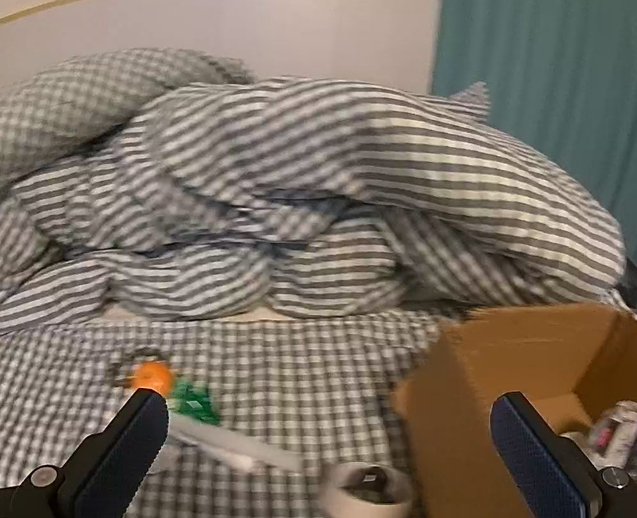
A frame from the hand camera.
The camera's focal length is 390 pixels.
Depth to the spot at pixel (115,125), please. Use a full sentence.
The spot at pixel (115,125) has a depth from the camera of 20.2 inches.
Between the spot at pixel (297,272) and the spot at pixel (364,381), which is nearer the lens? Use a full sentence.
Measured from the camera, the closer of the spot at pixel (364,381) and the spot at pixel (297,272) is the spot at pixel (364,381).
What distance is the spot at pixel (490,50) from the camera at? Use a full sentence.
Looking through the camera, the spot at pixel (490,50) is about 50.1 inches away.
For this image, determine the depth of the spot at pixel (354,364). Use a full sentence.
The spot at pixel (354,364) has a depth from the camera of 19.4 inches.
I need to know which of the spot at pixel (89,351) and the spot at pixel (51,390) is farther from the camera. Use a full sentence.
Between the spot at pixel (89,351) and the spot at pixel (51,390), the object deeper in the scene is the spot at pixel (89,351).
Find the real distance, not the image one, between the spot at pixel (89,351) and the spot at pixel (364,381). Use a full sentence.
In the real scene, the spot at pixel (89,351) and the spot at pixel (364,381) are separated by 15.3 inches, point to point.
